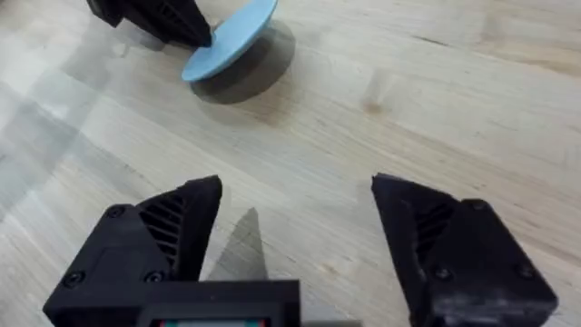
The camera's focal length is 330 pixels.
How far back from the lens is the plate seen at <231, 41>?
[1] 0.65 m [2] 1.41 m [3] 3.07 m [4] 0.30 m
4
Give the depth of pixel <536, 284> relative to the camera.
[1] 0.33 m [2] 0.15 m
2
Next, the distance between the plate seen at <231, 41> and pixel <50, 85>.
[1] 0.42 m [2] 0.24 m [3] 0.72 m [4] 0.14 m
2
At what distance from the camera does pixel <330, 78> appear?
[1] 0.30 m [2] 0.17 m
1
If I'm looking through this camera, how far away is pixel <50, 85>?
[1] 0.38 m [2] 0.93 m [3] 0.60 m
1
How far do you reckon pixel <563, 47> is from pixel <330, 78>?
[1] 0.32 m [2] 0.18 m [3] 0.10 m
2
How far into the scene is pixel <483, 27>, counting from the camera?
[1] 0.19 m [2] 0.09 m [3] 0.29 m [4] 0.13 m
3
